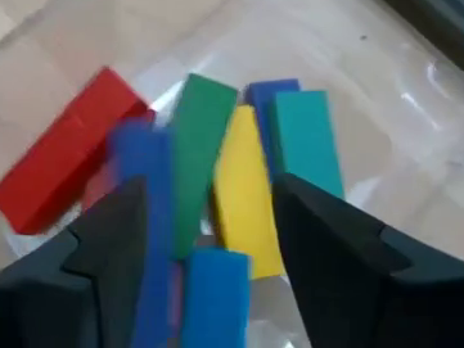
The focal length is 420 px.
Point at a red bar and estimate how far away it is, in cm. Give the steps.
Pixel: (66, 148)
Endpoints: (9, 223), (129, 88)
Apparent size = sqrt((129 - 9)^2 + (223 - 88)^2) = 181 px
Real size: about 7.4 cm
Depth = focal length * real size / apparent size = 420 * 7.4 / 181 = 17.2 cm
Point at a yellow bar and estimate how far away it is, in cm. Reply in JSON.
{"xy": [243, 188], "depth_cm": 18.4}
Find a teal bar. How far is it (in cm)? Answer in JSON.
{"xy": [302, 144], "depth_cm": 18.4}
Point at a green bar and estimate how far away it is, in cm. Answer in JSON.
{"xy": [199, 136], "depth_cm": 17.8}
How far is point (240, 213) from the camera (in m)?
0.181
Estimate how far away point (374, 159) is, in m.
0.212
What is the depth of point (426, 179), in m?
0.211
